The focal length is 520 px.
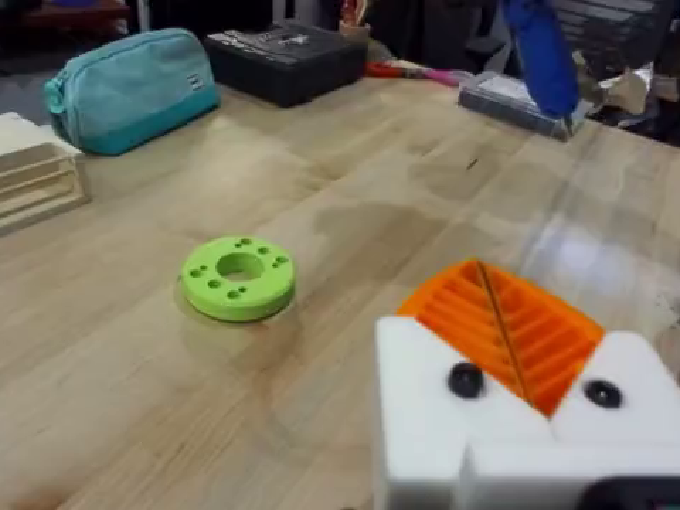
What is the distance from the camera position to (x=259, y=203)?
530 mm

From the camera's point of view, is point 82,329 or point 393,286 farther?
point 393,286

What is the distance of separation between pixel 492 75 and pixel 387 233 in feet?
1.716

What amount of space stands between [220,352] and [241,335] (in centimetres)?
2.2

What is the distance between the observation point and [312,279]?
0.442 metres

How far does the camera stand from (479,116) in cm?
82.0

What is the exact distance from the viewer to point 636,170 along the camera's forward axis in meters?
0.729

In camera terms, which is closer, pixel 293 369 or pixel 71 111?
pixel 293 369

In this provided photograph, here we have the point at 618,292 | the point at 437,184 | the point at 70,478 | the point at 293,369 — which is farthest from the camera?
the point at 437,184

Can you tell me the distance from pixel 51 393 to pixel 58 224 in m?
0.190

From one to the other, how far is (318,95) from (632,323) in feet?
1.780

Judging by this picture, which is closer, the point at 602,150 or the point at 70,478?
the point at 70,478

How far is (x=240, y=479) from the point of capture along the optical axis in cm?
29.2

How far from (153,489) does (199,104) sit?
0.510 m

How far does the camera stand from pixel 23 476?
0.917 feet

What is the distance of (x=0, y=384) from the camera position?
0.323m

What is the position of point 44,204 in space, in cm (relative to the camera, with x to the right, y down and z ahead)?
(-26.2, -4.5, 46.6)

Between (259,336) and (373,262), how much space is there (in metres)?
0.139

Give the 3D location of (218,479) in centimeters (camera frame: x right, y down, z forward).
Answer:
(-6.8, 12.6, 29.1)

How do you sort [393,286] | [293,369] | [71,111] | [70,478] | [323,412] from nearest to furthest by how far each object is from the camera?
[70,478] < [323,412] < [293,369] < [393,286] < [71,111]

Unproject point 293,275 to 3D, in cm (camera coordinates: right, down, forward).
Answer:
(-3.6, 1.6, 41.3)

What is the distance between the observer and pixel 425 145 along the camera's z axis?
2.312ft

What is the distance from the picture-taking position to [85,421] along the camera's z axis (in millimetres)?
310
